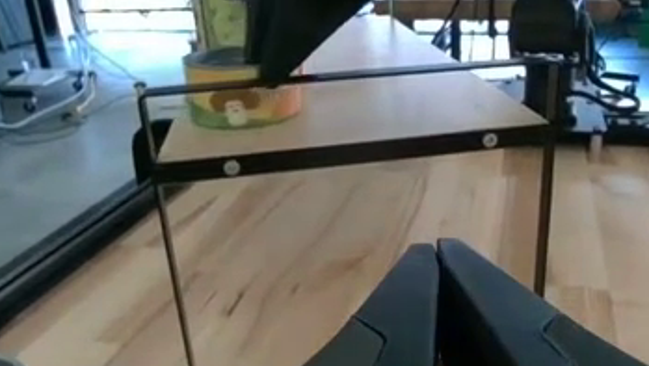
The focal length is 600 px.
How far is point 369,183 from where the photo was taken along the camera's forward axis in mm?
613

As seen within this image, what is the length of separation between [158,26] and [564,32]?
4270 mm

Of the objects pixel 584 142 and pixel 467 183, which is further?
pixel 584 142

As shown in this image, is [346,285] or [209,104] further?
[346,285]

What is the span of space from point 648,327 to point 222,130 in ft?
0.955

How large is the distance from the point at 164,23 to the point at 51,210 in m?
2.220

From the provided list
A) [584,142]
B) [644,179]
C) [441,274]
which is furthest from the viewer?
[584,142]

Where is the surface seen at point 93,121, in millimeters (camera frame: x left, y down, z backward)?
(1402, -379, -3812)

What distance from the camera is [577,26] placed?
610mm

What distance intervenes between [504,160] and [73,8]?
4238mm

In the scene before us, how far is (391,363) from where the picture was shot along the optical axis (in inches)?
2.49

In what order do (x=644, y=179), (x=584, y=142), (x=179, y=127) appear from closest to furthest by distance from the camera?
(x=179, y=127) → (x=644, y=179) → (x=584, y=142)

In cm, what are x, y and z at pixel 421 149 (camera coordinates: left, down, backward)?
(-4.9, -1.7, -30.1)

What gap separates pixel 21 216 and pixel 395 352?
2870 millimetres

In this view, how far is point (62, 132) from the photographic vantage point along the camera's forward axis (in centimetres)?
366.2

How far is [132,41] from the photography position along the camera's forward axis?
4567 millimetres

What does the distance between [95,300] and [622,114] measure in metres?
0.580

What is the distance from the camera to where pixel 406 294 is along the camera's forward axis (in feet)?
0.270

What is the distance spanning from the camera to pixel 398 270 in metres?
0.093

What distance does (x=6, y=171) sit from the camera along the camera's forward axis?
10.323 feet

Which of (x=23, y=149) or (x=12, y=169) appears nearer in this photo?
(x=12, y=169)

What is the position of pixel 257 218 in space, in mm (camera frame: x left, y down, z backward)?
(59, 32, -561)

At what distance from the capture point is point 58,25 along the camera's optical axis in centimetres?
423.3
